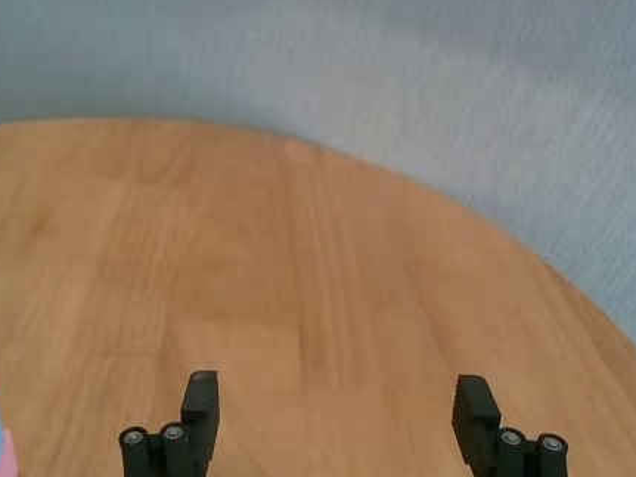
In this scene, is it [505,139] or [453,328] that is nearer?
[453,328]

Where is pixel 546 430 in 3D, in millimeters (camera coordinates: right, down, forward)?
(122, 102, 314)

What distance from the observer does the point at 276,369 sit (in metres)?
0.312

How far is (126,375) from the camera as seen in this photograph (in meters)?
0.288

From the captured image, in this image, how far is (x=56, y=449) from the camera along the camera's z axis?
0.820 feet

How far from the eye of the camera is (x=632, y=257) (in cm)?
47.2

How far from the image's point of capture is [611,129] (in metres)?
0.433

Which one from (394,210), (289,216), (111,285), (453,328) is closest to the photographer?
(111,285)

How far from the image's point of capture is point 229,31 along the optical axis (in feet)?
1.698

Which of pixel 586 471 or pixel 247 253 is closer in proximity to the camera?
pixel 586 471

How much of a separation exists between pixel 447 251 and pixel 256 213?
14.4 cm

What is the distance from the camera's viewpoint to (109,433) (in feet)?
0.858

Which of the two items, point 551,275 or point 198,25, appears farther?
point 198,25

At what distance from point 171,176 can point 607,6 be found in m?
0.330

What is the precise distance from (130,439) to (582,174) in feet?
1.367

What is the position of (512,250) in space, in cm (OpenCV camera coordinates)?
(14.9, 0.9, 45.3)

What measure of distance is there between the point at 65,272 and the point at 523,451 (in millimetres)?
282

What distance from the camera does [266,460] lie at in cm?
26.7

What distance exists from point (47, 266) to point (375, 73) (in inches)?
11.65

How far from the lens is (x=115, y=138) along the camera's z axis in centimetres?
47.3

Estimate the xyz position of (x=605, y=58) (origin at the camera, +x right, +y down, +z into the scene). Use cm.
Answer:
(20.2, -12.7, 41.3)

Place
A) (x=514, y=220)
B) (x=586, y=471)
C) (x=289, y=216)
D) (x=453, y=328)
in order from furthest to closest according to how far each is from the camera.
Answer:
(x=514, y=220), (x=289, y=216), (x=453, y=328), (x=586, y=471)

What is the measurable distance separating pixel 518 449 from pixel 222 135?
0.419 meters
